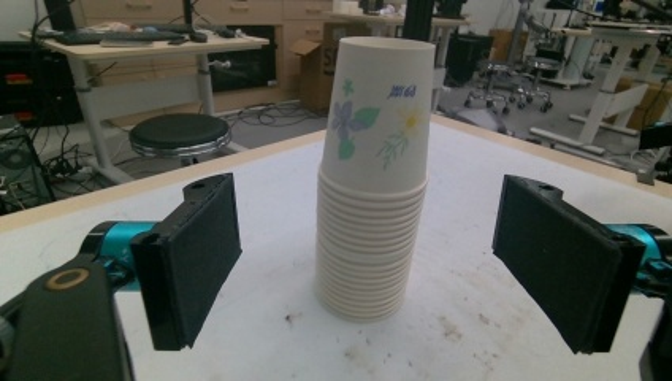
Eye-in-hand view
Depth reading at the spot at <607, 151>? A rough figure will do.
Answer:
~8 feet
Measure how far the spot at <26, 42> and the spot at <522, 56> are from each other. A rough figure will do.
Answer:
~16 feet
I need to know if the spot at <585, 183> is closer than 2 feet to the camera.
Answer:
yes
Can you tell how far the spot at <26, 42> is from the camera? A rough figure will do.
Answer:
~6 feet
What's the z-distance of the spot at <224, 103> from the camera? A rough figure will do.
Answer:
~9 feet
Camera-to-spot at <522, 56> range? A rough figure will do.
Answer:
~15 feet
